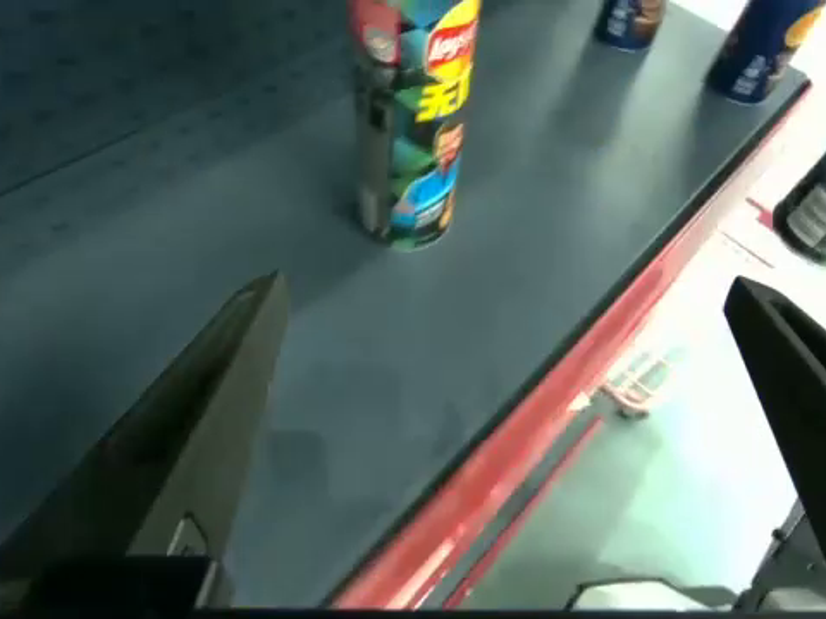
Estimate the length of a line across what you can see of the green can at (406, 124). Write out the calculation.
True span ≈ 5.9 cm
Edges: (358, 124), (463, 124)
Span in pixels = 463 - 358 = 105 px
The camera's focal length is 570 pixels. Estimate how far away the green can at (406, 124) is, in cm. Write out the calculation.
Depth = focal length · true span / span in pixels = 570 · 5.9 / 105 = 32.0 cm
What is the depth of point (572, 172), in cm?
45.9
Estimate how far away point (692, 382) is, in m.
1.491
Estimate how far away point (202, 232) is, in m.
0.396
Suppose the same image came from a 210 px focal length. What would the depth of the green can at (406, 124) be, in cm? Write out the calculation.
Depth = focal length · true span / span in pixels = 210 · 5.9 / 105 = 11.8 cm
